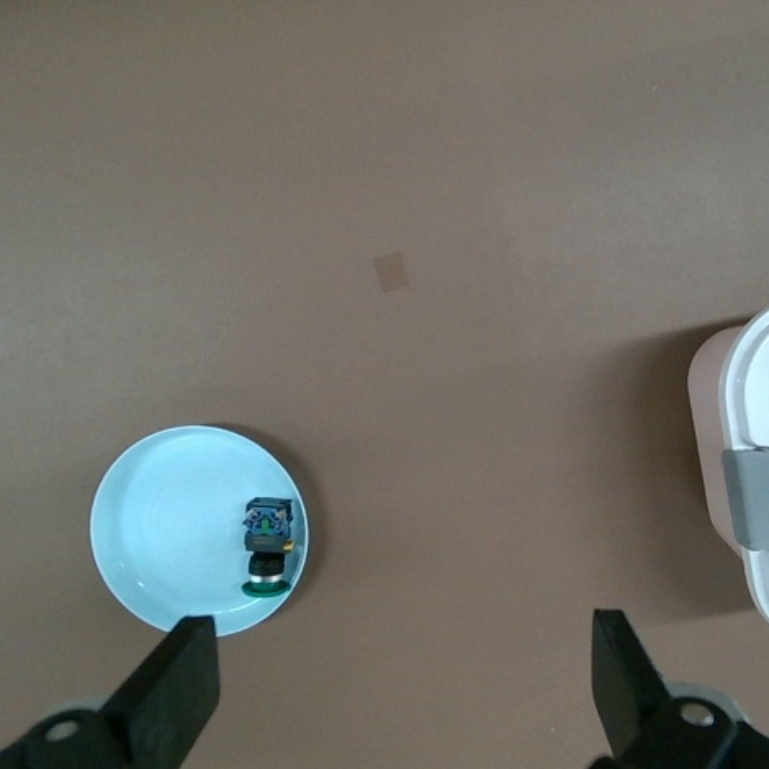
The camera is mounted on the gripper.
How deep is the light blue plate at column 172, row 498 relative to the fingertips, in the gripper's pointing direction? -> 37.8 centimetres or so.
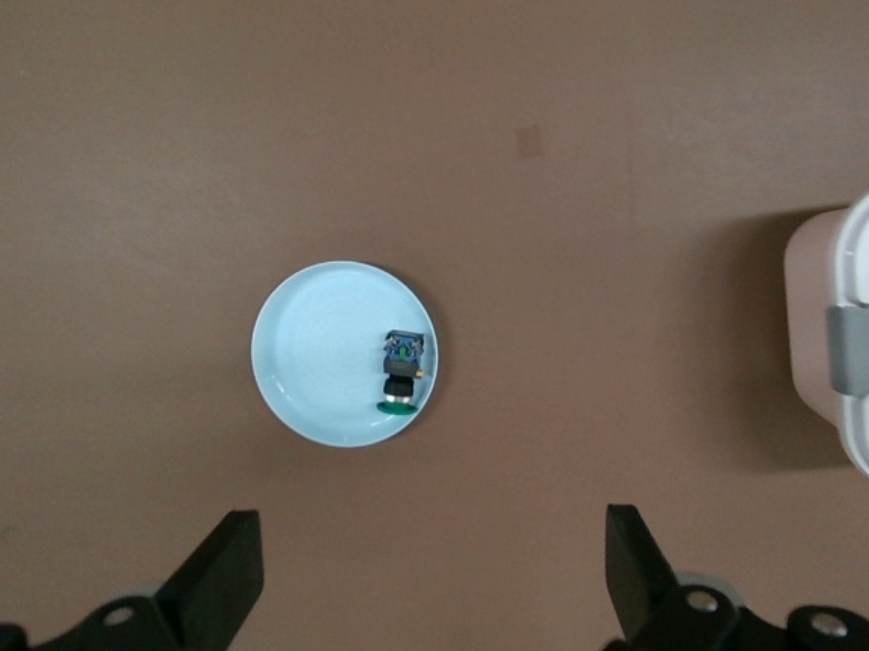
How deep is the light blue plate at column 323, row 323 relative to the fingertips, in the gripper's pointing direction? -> 42.0 centimetres or so.
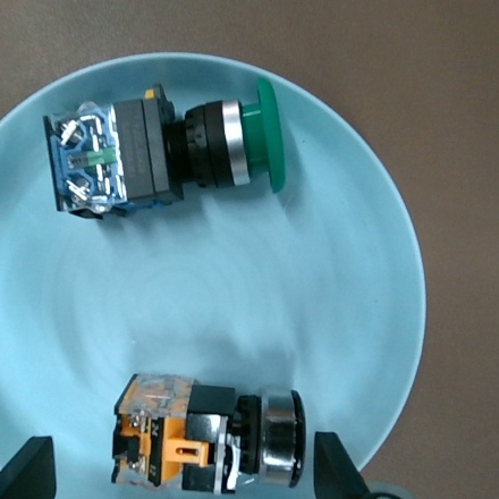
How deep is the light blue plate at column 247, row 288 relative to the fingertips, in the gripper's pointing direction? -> 1.7 centimetres or so.
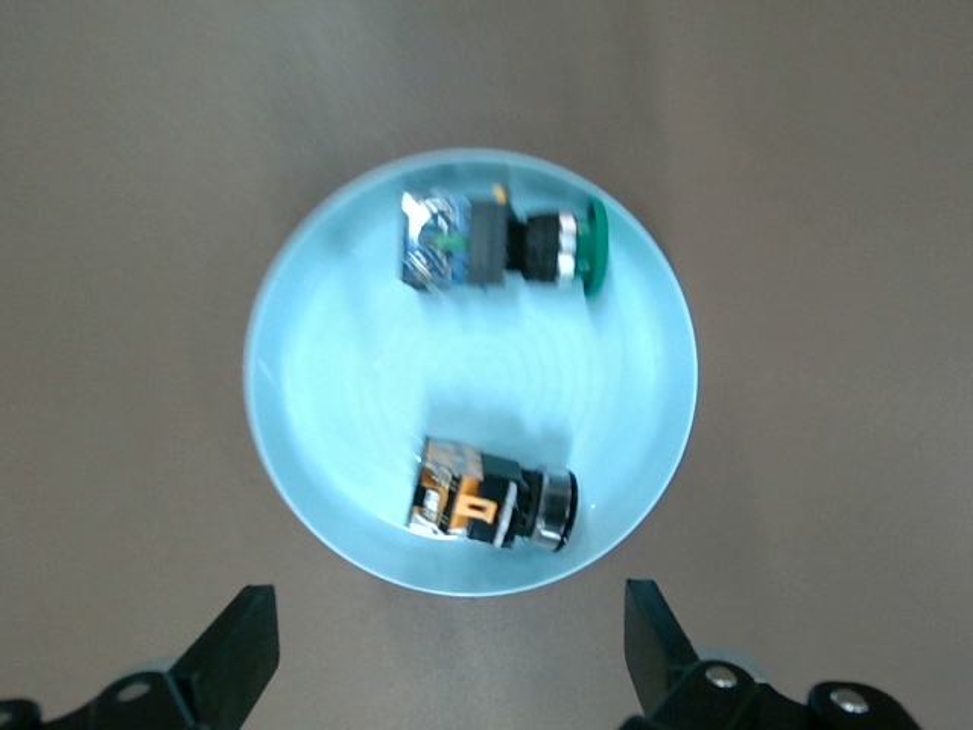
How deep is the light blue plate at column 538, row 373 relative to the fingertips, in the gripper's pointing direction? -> 9.9 centimetres or so.
